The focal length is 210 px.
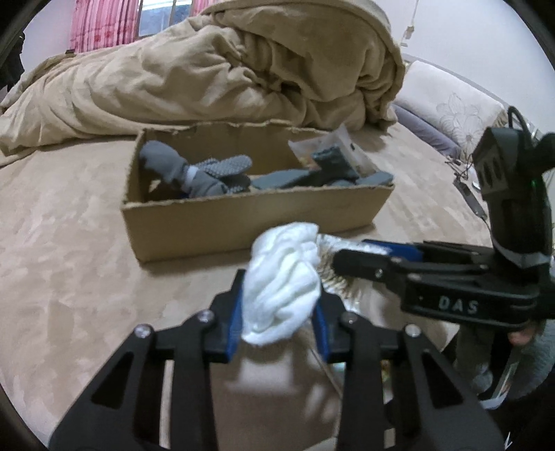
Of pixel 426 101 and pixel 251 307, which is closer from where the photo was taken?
pixel 251 307

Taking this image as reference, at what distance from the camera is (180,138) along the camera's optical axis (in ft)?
0.651

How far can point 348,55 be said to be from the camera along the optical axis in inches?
10.90

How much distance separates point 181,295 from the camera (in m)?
0.144

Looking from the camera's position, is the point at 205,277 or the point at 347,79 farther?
the point at 347,79

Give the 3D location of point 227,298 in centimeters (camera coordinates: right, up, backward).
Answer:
(-2.2, -3.3, -9.0)

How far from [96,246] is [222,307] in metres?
0.158

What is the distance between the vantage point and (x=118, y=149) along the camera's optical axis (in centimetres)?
26.5

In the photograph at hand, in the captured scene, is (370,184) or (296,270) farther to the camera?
(370,184)

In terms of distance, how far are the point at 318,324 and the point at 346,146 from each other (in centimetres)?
18.8

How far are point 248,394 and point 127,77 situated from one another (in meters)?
0.467

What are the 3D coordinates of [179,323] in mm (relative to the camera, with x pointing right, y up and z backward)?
(-69, -70, -130)

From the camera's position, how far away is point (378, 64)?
31.1cm

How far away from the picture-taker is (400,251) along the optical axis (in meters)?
0.154

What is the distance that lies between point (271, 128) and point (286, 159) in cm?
5.0

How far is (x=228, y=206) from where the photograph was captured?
5.28 inches

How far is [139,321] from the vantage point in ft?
0.395

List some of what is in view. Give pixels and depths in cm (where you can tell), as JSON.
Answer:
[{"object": "heaped beige duvet", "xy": [208, 69], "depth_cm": 27.5}, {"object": "rolled white sock", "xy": [283, 286], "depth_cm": 9.2}, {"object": "pillow", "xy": [454, 111]}, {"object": "cardboard box", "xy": [243, 222], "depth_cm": 15.3}]
